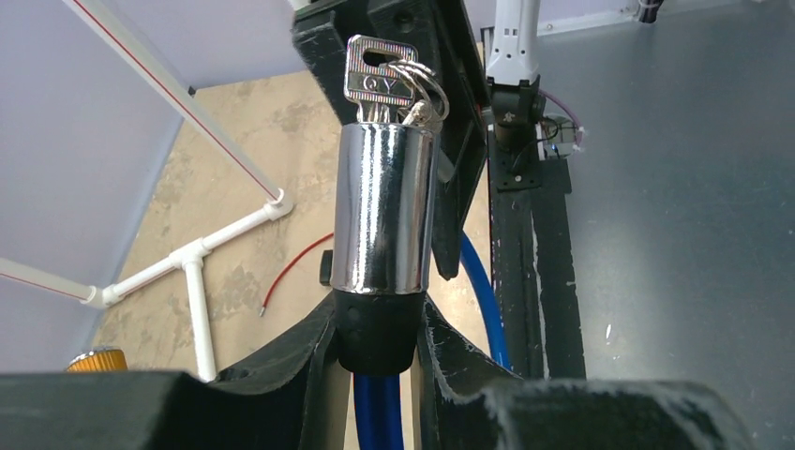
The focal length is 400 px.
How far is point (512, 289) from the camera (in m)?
0.572
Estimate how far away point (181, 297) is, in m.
0.710
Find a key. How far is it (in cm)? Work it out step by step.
Location: (379, 91)
Opposite edges: (345, 77), (408, 81)
Apparent span = √((408 - 345)² + (81 - 77)²) = 63 px
True span ≈ 1.4 cm
Depth = focal length × true span / apparent span = 400 × 1.4 / 63 = 8.9 cm
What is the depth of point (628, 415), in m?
0.032
